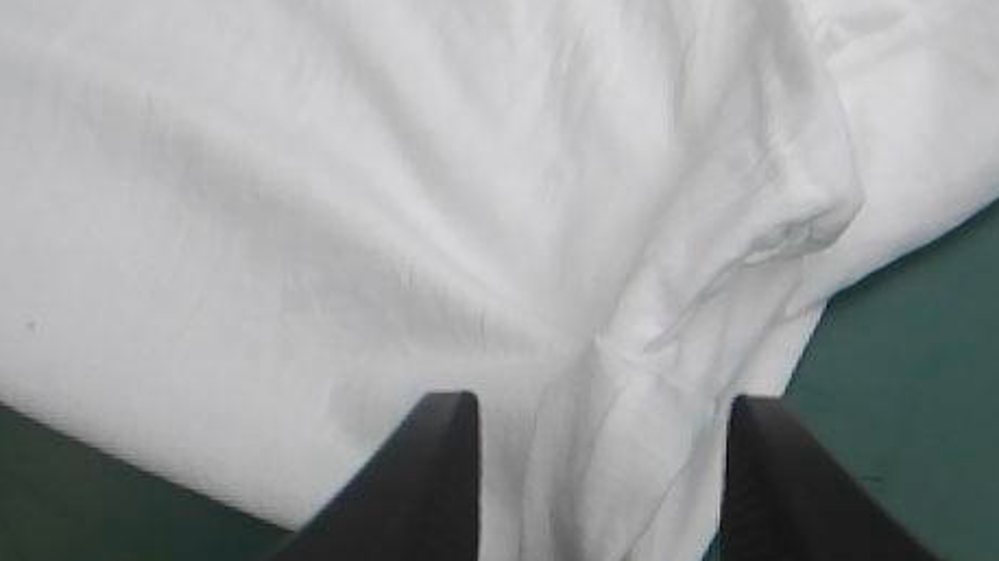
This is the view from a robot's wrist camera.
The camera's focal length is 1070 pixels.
Question: Does the TCP fall short of the T-shirt at pixel (360,62) after 29 centimeters along its heading?
A: Yes B: No
Answer: B

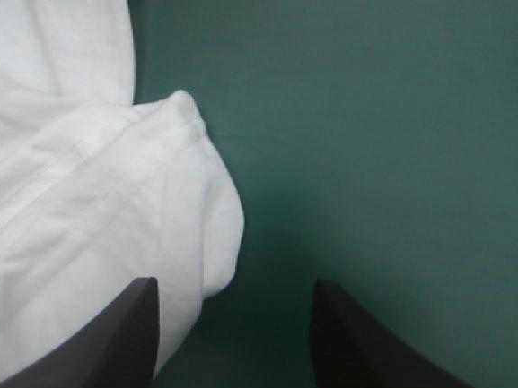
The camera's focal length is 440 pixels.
Question: Does the TCP fall short of the cloth at pixel (82,192) after 8 centimeters along its heading?
A: Yes B: No
Answer: B

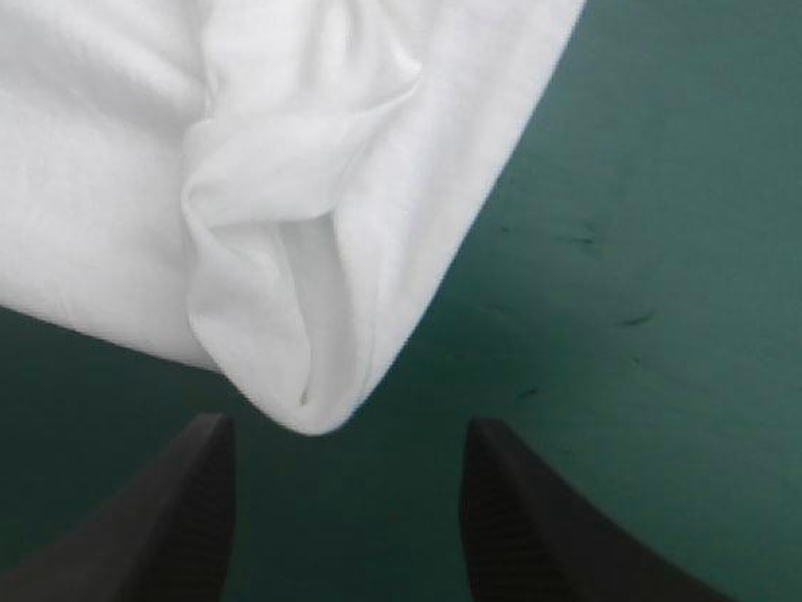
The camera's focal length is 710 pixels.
Question: Does the TCP fall short of the cloth at pixel (229,171) after 10 centimeters along its heading?
A: Yes B: No
Answer: B

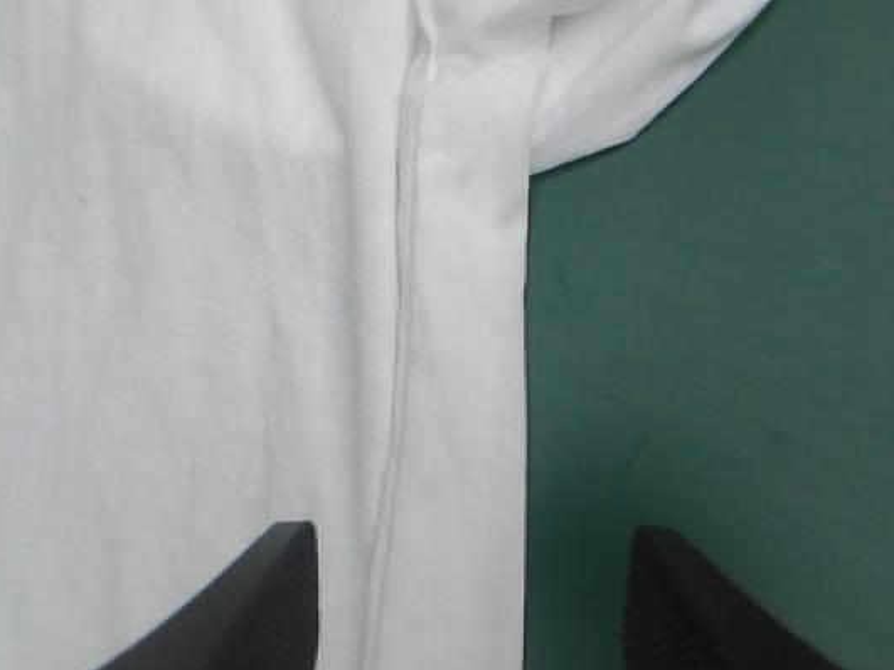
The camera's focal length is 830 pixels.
Question: Does the TCP fall short of the T-shirt at pixel (226,226) after 30 centimeters along its heading?
A: Yes B: No
Answer: B

